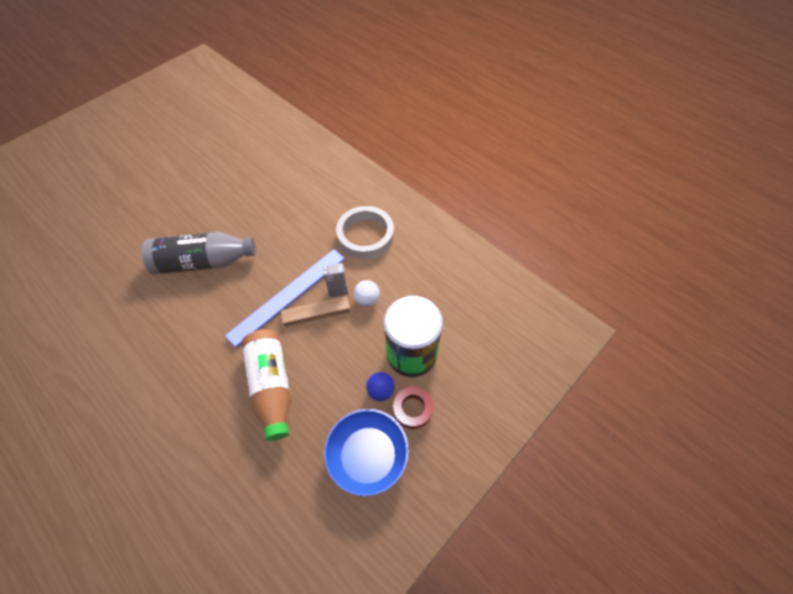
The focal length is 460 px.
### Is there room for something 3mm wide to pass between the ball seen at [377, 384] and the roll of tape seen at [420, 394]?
yes

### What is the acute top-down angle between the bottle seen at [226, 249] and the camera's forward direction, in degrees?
84

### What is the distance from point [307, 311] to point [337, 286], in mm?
59

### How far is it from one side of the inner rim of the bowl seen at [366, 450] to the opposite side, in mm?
101

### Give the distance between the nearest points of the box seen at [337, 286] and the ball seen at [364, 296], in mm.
12

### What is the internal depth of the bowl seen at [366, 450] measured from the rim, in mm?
29

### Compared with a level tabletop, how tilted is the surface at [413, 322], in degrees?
0

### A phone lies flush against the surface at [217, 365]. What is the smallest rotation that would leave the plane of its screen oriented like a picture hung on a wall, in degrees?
90

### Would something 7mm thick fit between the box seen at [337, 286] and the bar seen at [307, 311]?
yes

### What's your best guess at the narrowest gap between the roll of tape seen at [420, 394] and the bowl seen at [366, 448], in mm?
11

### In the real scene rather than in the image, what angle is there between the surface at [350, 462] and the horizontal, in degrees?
1

